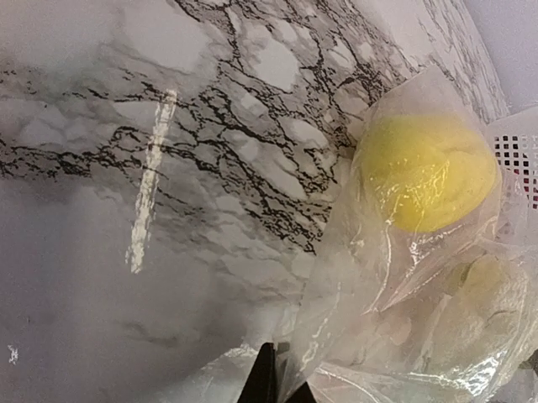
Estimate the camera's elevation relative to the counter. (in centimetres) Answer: 8.5 cm
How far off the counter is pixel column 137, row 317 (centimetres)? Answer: 0.0 cm
